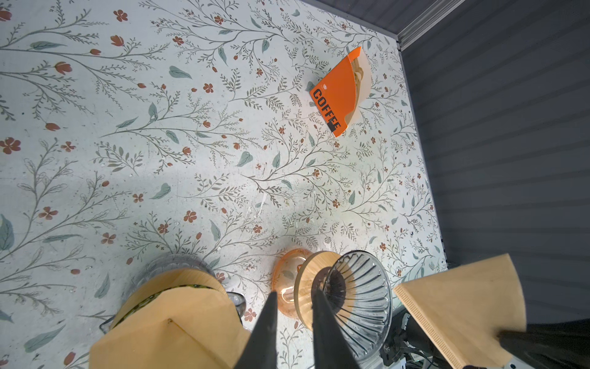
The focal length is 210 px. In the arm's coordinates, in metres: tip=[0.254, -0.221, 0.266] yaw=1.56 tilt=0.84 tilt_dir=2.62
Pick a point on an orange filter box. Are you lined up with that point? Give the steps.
Orange filter box: pixel (341, 91)
Going straight down, the gripper lands at: (211, 259)
Gap right in the picture ≈ 0.200 m
Gap up in the picture ≈ 0.286 m
Picture right, in the arm's axes = (cos(yaw), sin(yaw)) = (cos(1.56), sin(1.56)) = (0.011, 1.000)
Picture up, in the arm's axes = (-sin(yaw), cos(yaw)) = (-1.000, 0.011)
Move = gap right × picture right + gap up × picture up = 0.200 × (0.011, 1.000) + 0.286 × (-1.000, 0.011) = (-0.284, 0.203) m
Target = tip + move = (0.254, -0.221) + (-0.284, 0.203) = (-0.030, -0.018) m
Distance to move = √((-0.284)² + 0.203²) = 0.349 m
Lined up (within 0.02 m)? 0.349 ≥ 0.02, so no
